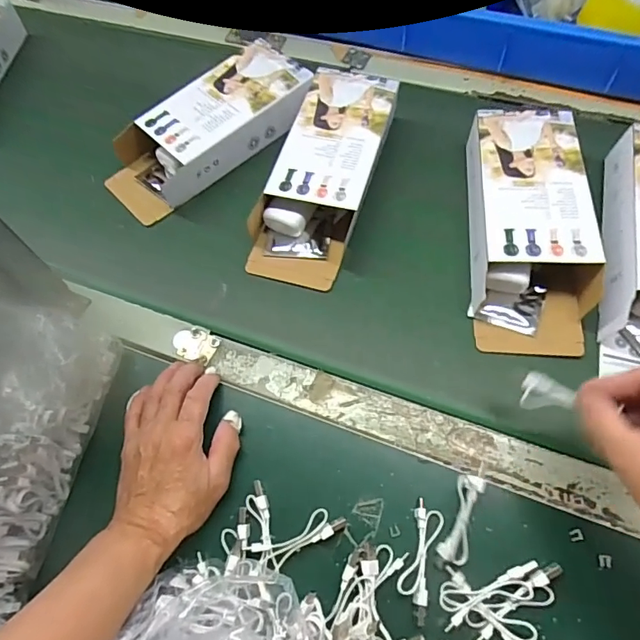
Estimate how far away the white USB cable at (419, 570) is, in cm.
34.7
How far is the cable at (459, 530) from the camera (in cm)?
35.1
